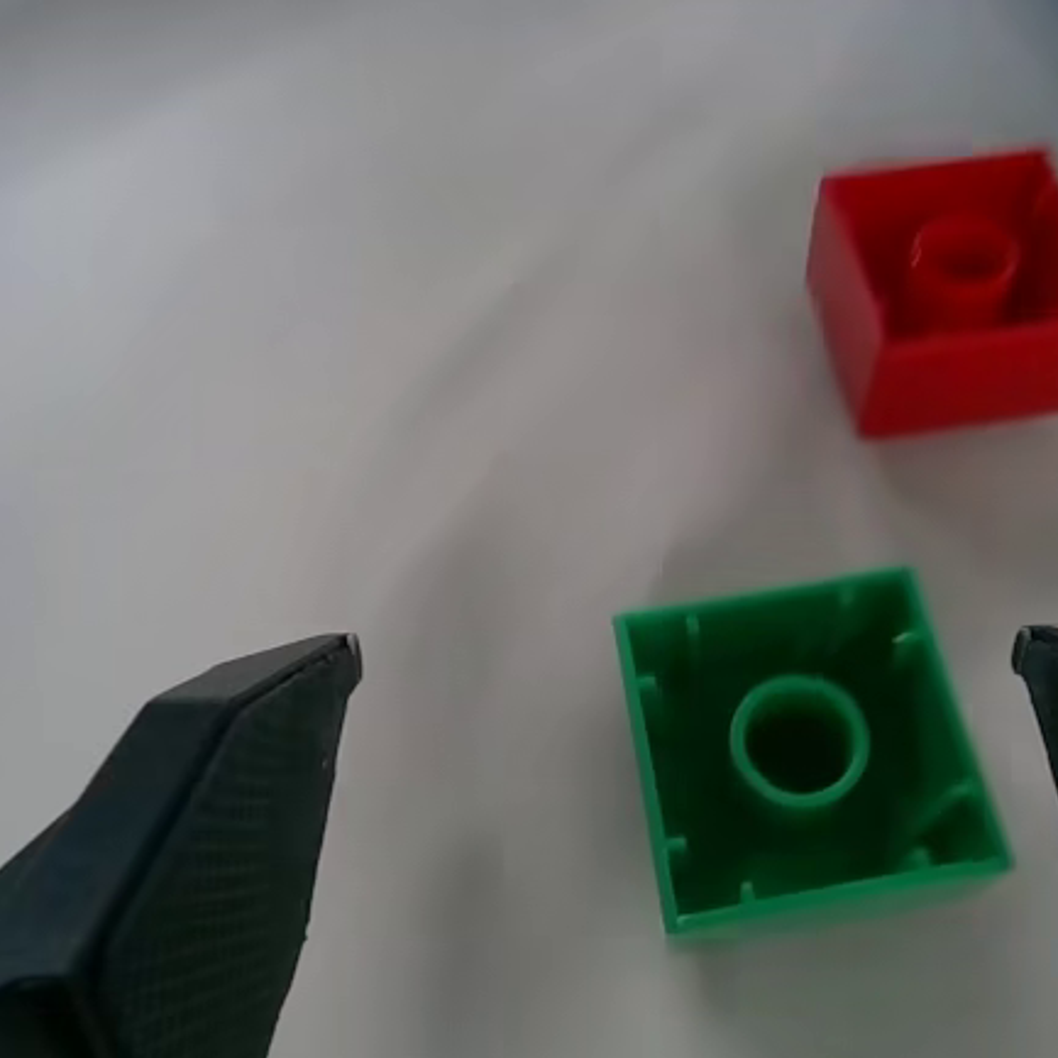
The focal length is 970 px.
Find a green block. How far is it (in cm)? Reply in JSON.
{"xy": [809, 770], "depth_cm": 11.7}
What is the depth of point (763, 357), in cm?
16.0
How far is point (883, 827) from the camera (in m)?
0.112
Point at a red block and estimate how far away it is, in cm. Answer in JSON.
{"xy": [971, 306], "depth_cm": 14.5}
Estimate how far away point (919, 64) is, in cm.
18.9
